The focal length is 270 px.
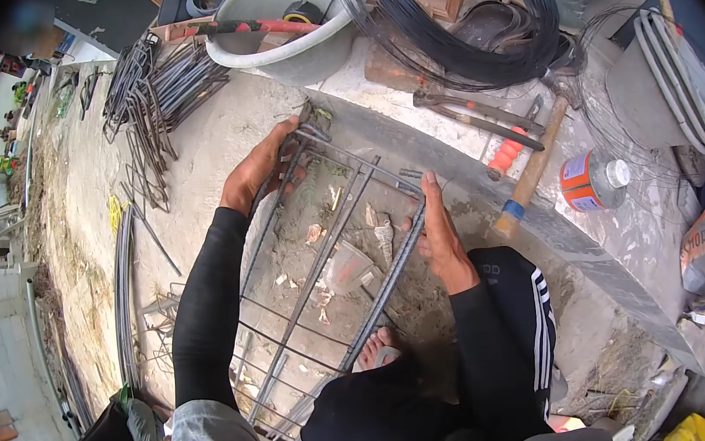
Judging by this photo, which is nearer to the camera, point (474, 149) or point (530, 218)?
point (474, 149)

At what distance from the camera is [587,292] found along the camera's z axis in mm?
489

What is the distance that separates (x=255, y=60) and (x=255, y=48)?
0.145 meters

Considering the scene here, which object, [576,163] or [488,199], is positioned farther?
[488,199]

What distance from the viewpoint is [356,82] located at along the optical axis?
1.410 feet

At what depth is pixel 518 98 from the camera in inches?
14.87

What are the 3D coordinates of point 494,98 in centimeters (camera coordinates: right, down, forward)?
(24.3, -21.8, 38.5)

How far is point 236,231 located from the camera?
0.340 metres

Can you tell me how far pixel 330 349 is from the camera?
2.071 feet

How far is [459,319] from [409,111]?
0.333 meters

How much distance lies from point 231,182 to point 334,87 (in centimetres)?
24.4

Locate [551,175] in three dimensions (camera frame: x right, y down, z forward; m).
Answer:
(0.339, -0.085, 0.364)

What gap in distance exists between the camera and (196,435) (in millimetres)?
161

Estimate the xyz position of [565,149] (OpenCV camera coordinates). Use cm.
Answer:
(37.9, -13.9, 36.0)

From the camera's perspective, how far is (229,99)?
492 millimetres

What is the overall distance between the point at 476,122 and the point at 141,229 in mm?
964

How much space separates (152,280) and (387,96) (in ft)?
2.912

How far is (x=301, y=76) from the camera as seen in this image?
0.401 m

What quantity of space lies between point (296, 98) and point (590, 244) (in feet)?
2.045

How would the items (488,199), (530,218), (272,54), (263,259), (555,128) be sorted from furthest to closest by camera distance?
(263,259) > (488,199) > (530,218) > (555,128) > (272,54)

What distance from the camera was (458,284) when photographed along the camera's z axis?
1.121 ft

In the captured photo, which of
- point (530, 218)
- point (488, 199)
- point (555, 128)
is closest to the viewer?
point (555, 128)

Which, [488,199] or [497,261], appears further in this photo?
[488,199]
